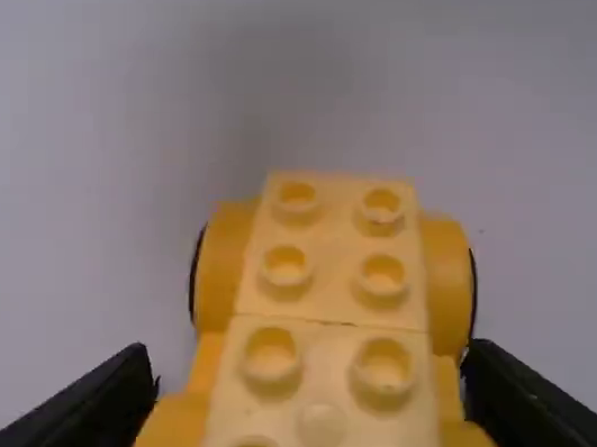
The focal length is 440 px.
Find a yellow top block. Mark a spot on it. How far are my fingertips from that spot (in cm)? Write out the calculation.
Where the fingertips would meet: at (309, 366), depth ≈ 9.5 cm
Yellow top block: at (334, 253), depth ≈ 7.8 cm
Forward = object depth − fingertip depth = 7.8 − 9.5 = -1.7 cm
Right of the fingertips ≈ 0.4 cm
Down from the fingertips ≈ -2.6 cm
Total distance = √(forward² + right² + down²) = √((-1.7)² + 0.4² + (-2.6)²) = 3.1 cm
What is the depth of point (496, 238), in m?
0.135
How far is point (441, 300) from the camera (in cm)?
8.5
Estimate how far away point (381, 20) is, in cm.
24.9
